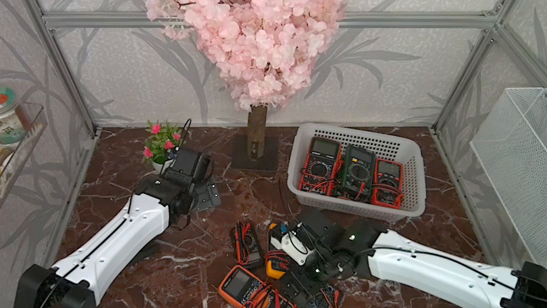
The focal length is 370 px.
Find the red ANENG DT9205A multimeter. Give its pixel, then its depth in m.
(321, 172), 1.003 m
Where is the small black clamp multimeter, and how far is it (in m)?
(247, 249), 0.906 m
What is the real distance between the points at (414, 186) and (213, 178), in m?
0.547
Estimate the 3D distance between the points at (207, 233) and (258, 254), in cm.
15.4
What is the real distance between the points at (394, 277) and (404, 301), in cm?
39.6
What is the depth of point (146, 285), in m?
0.893
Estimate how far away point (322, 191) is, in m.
0.979
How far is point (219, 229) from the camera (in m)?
0.986
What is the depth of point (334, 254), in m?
0.600
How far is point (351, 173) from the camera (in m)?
1.008
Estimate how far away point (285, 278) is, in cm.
72.6
